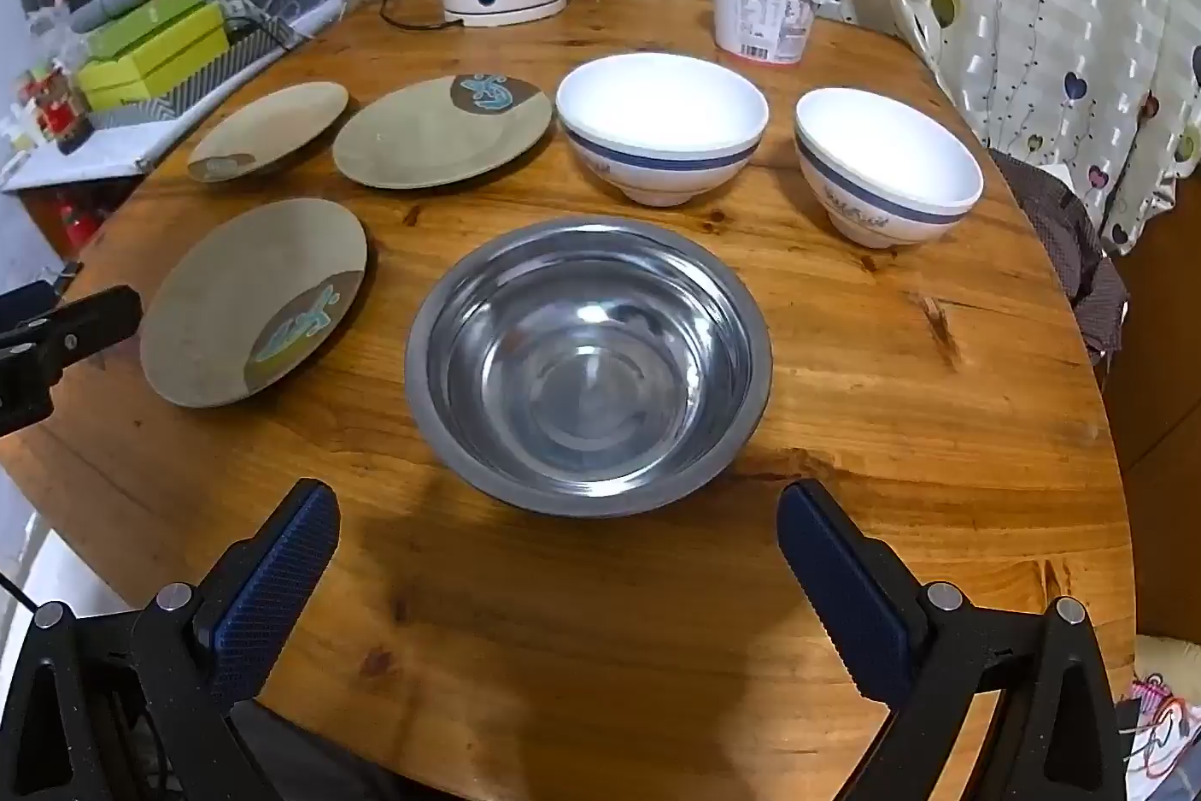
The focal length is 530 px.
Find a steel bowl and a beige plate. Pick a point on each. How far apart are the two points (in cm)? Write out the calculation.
Steel bowl: at (590, 369), depth ≈ 22.1 cm
Beige plate: at (272, 280), depth ≈ 26.8 cm
Offset in the image plane ≈ 18.1 cm
Depth offset = 26.8 - 22.1 = 4.7 cm
Total distance = sqrt(offset in the image plane^2 + depth offset^2) = sqrt(18.1^2 + 4.7^2) = 18.7 cm
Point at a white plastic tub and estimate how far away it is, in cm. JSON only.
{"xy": [766, 2], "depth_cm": 35.9}
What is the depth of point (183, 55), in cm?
47.9
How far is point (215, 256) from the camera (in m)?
0.280
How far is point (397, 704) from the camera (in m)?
0.141
